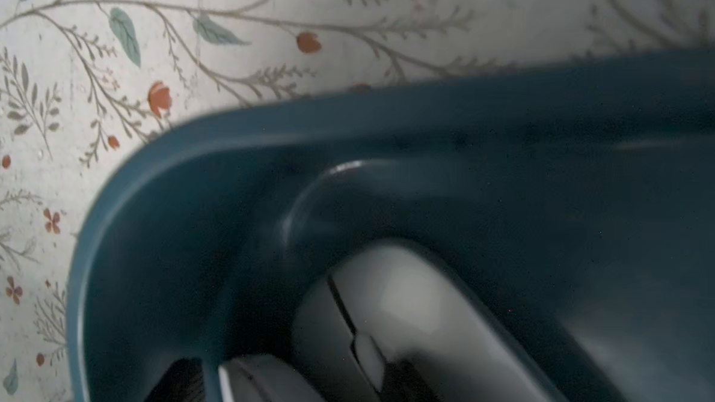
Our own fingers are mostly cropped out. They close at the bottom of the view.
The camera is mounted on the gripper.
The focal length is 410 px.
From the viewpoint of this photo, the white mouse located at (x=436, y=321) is 9.2 cm away.
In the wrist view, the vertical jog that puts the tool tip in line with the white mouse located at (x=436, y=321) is 1.5 cm up.
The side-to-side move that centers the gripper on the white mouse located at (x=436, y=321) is 3.1 cm to the right.
